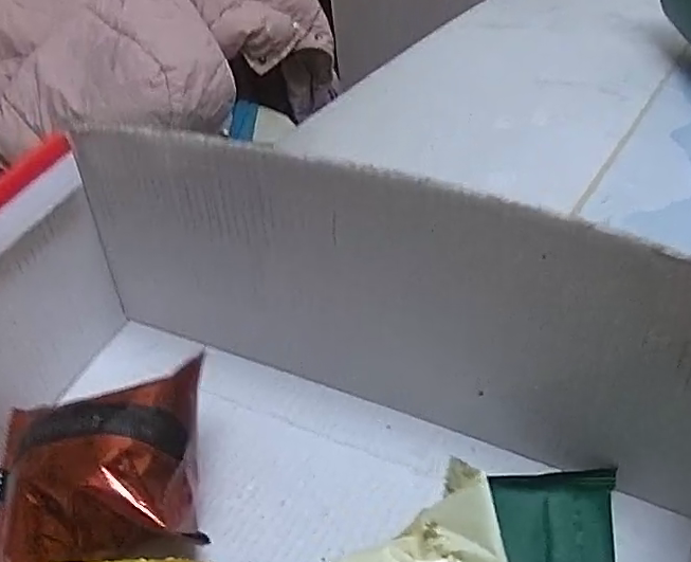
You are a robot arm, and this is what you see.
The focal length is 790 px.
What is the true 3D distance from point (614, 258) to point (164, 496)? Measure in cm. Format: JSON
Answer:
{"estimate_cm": 15.9}
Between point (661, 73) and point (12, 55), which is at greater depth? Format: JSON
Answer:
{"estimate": "point (12, 55)"}
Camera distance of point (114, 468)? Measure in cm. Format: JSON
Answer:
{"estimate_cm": 24.2}
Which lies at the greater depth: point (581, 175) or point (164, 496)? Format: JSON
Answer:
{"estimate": "point (581, 175)"}
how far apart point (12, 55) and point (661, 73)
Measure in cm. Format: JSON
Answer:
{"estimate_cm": 73.0}
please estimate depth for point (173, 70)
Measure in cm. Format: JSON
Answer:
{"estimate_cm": 83.4}
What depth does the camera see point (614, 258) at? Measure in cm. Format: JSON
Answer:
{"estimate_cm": 22.3}
